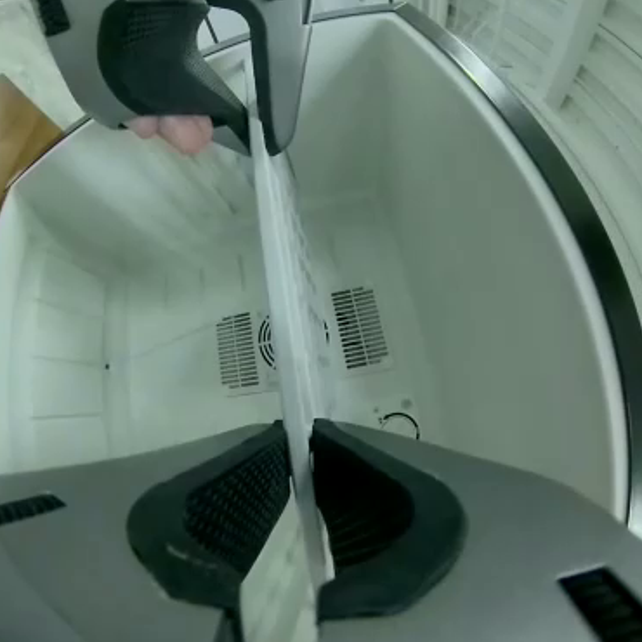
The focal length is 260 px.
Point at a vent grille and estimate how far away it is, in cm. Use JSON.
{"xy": [347, 325], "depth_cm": 28.2}
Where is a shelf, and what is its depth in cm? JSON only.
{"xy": [287, 316], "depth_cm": 10.8}
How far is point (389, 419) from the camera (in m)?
0.243
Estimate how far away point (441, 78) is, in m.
0.114
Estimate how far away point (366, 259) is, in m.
0.298
